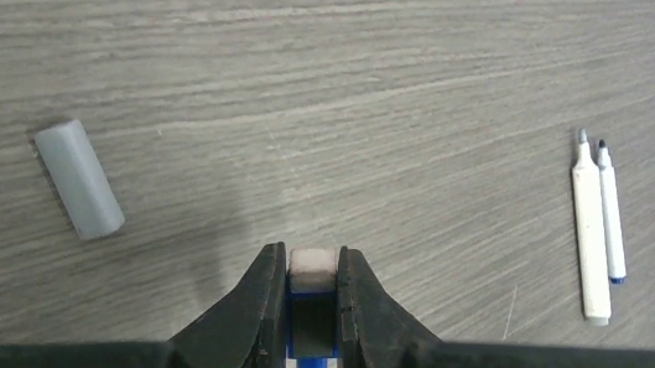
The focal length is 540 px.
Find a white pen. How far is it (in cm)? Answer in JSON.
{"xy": [608, 176], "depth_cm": 30.0}
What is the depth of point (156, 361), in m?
0.038
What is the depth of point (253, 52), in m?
0.172
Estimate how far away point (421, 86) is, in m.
0.217
